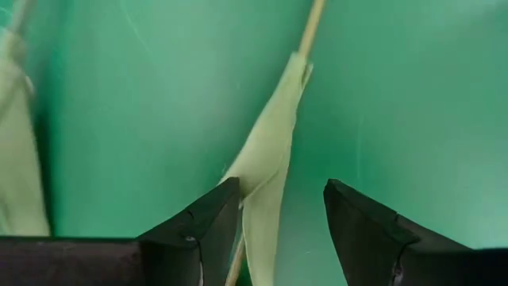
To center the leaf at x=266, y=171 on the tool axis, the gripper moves 0.006m left and 0.003m up.
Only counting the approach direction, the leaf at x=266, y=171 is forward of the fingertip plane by 0.011m.
